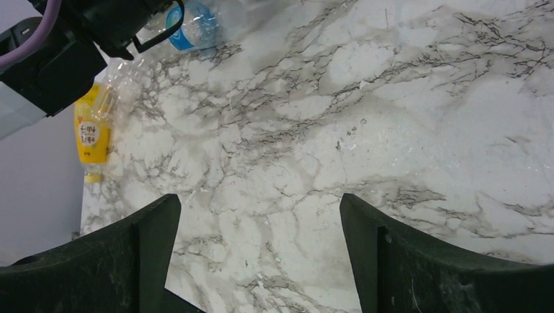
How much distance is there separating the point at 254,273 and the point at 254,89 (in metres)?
0.236

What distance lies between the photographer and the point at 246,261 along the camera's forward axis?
0.398 metres

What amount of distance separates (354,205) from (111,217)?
669 millimetres

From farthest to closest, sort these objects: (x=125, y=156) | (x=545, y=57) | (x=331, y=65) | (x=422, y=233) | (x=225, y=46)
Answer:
(x=125, y=156) → (x=225, y=46) → (x=331, y=65) → (x=545, y=57) → (x=422, y=233)

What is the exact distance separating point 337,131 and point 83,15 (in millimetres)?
259

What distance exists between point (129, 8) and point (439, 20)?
0.277 m

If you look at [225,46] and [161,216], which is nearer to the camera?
[161,216]

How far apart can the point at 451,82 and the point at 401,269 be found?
23.1 cm

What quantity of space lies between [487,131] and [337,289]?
20.0 cm

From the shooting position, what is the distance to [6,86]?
0.854 ft

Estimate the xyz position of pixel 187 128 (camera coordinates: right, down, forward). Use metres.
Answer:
(-0.144, -0.045, 0.497)

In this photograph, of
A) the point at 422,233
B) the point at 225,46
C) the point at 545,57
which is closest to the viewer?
the point at 422,233

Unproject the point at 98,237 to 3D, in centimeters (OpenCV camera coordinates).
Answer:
(-5.3, 2.4, 9.0)

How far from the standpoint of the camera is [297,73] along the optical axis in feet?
1.193

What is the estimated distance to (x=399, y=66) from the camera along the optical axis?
28.9cm

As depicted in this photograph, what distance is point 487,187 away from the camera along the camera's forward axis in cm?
24.1

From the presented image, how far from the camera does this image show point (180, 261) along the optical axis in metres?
0.489

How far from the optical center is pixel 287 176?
36.4 centimetres

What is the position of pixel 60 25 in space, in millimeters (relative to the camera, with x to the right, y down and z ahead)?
(-186, -112, 261)

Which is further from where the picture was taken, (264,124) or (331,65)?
(264,124)

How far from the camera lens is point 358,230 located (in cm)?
12.1

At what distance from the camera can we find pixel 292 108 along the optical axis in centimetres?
36.6

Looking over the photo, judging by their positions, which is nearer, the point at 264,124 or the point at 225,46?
the point at 264,124
